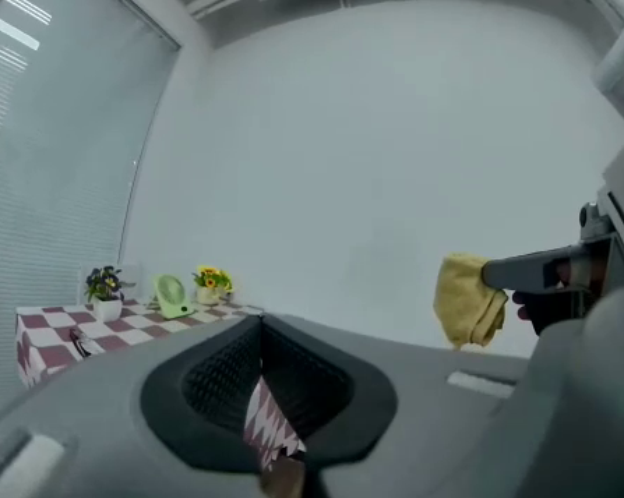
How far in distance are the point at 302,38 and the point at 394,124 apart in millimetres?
895

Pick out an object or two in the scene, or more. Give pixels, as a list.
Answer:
- cloth [466,299]

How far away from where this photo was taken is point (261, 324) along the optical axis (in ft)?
0.34

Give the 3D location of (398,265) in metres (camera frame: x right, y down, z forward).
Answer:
(0.334, 0.068, 0.826)

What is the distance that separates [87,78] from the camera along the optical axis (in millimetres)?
412

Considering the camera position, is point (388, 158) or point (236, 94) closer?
point (388, 158)

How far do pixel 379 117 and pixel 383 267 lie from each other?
0.66 meters

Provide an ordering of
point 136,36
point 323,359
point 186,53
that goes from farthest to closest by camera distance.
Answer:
point 186,53
point 136,36
point 323,359

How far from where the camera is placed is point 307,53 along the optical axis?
0.96m

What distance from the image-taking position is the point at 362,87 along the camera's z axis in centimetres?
88.2

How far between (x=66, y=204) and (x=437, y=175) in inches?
62.51

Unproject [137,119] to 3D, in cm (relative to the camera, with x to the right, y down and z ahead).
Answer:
(-92.2, -69.7, 74.8)

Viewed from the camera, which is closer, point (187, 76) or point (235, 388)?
point (235, 388)

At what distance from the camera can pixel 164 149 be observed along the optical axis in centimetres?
95.1

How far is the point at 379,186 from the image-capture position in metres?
0.85

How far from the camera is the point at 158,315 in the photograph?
559 mm

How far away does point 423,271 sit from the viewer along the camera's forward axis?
2.643 ft

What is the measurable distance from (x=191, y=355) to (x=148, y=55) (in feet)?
5.22
